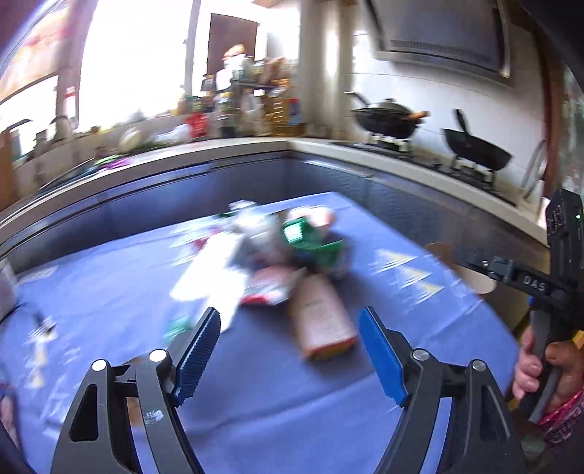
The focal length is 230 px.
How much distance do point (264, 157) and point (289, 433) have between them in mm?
889

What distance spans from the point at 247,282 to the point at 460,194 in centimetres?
63.0

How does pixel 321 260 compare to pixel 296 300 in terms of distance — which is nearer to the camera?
pixel 296 300

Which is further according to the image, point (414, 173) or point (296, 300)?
point (414, 173)

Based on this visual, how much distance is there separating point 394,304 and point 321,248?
0.438 ft

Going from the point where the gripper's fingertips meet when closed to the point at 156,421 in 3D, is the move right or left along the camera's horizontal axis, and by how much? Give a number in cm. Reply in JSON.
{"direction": "left", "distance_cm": 3.7}

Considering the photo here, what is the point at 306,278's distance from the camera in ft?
0.951

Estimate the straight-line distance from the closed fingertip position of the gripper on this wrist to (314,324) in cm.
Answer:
11.3

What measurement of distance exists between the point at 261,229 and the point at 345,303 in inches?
5.83

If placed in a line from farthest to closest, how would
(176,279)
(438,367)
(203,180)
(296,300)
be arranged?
(203,180) → (176,279) → (296,300) → (438,367)

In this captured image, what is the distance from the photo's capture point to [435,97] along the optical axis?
750 mm

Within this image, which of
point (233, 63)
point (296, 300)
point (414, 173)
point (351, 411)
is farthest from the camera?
point (233, 63)

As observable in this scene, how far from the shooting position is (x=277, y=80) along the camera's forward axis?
966 millimetres

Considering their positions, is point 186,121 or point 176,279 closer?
point 176,279

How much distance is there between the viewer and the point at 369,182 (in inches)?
28.47

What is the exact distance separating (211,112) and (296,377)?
1306mm

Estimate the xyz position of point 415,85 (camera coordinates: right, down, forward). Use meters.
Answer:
(0.669, -0.869, 0.787)

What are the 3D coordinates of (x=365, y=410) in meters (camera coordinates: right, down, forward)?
(0.076, 0.158, 0.171)

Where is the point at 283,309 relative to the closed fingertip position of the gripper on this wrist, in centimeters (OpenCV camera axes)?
(-0.7, 3.9, 14.8)

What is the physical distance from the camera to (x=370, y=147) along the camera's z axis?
2.627ft

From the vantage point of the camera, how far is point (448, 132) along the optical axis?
577mm

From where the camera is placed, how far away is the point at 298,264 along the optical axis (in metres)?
0.303

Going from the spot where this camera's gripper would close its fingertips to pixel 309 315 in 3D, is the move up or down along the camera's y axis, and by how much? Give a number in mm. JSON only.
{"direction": "down", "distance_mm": 37}

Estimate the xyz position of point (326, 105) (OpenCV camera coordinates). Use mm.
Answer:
(228, -868, 1117)

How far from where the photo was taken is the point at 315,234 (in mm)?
328

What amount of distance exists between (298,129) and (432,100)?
2.515 ft

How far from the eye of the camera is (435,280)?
321 mm
